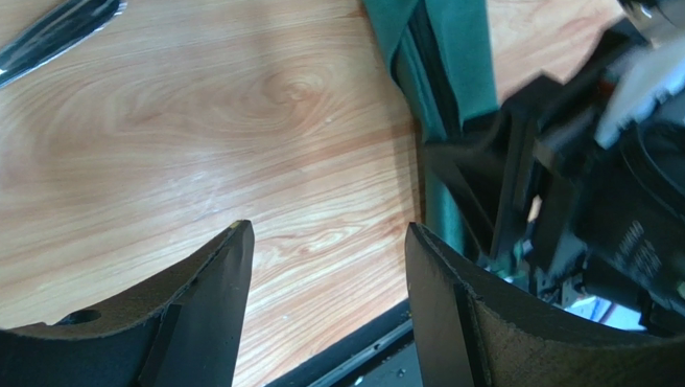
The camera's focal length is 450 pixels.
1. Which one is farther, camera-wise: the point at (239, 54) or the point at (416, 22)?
the point at (416, 22)
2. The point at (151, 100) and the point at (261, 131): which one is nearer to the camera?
the point at (151, 100)
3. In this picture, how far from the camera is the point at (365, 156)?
28 centimetres
